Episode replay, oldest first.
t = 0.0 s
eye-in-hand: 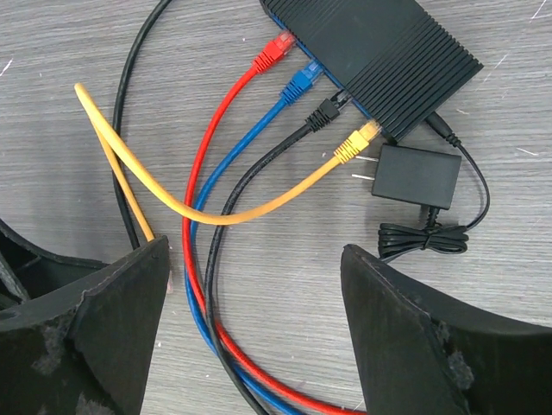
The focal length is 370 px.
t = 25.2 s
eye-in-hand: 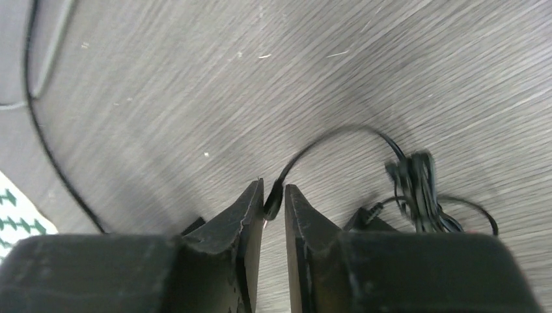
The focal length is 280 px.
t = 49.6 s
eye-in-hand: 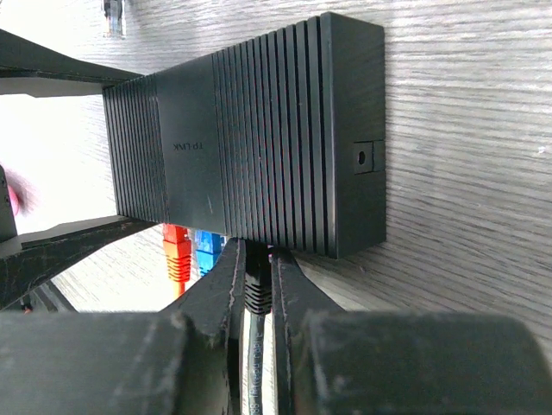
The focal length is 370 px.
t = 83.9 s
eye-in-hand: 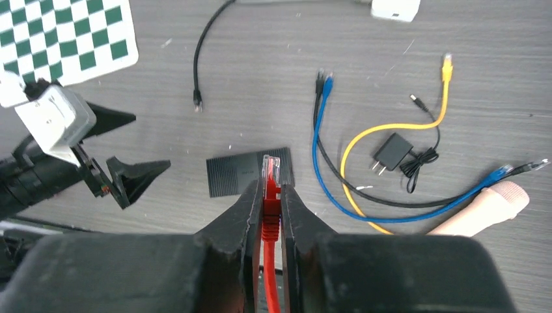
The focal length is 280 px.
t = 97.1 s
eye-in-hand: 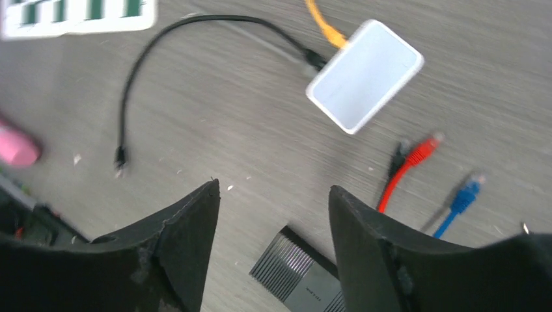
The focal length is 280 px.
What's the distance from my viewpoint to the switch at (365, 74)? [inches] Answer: 11.4 inches
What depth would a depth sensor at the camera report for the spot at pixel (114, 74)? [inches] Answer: 16.9 inches
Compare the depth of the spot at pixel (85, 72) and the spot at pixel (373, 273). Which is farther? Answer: the spot at pixel (85, 72)
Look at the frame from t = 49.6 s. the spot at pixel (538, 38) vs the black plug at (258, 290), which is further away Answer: the black plug at (258, 290)
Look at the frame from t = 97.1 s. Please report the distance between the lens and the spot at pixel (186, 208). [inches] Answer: 4.1 inches
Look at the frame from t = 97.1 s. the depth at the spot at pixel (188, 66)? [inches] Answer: 15.2 inches
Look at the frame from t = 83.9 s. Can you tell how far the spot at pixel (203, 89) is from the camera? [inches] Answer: 19.8 inches
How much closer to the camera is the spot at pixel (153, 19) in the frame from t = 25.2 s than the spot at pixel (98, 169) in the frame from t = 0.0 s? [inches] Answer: 4.4 inches
